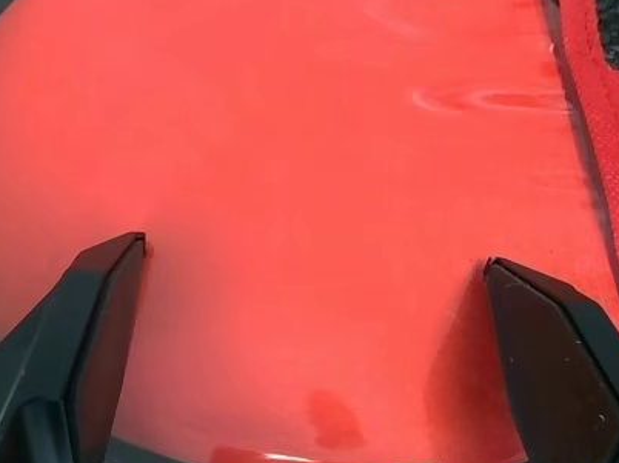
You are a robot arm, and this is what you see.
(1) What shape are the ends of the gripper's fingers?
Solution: The ends of the gripper's fingers taper to a narrow point.
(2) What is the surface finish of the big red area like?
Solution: Smooth and shiny
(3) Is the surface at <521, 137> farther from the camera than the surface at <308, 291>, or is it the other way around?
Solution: the surface at <521, 137>
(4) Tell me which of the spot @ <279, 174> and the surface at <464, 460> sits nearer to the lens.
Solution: the surface at <464, 460>
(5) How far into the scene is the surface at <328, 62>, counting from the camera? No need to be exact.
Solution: 16 centimeters
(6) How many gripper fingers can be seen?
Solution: Two gripper fingers can be seen.
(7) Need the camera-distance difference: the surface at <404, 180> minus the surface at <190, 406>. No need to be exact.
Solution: 3 centimeters
